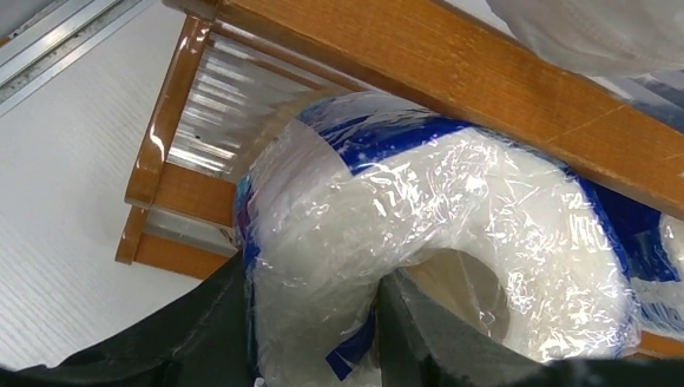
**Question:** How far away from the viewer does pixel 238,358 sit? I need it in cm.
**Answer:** 10.6 centimeters.

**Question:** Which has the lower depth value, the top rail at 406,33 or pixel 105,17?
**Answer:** The top rail at 406,33.

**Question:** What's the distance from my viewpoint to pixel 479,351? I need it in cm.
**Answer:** 7.7 centimeters.

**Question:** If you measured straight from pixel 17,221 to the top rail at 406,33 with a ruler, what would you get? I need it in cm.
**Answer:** 32.8 centimeters.

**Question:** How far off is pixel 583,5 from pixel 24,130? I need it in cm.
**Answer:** 35.4 centimeters.

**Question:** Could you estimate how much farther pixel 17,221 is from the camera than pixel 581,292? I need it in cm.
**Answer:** 20.0 centimeters.

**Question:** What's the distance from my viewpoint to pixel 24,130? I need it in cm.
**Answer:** 34.0 centimeters.

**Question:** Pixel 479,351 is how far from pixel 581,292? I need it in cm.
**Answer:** 7.4 centimeters.

